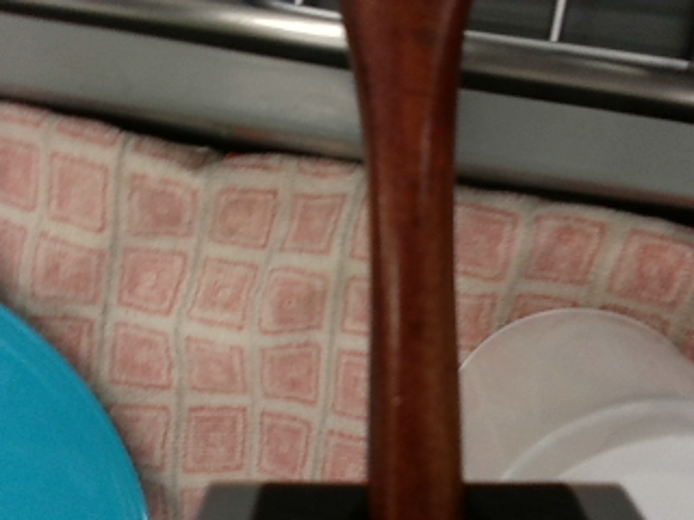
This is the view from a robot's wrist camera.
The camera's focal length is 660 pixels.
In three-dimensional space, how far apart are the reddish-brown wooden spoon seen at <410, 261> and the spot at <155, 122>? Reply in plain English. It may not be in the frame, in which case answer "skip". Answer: A string stretched from the reddish-brown wooden spoon seen at <410, 261> to the spot at <155, 122> would measure 10.8 cm.
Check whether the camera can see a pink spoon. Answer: No
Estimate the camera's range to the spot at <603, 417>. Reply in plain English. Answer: Relative to the camera, the spot at <603, 417> sits at a depth of 10.7 cm.
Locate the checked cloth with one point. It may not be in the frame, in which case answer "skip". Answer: <217, 282>
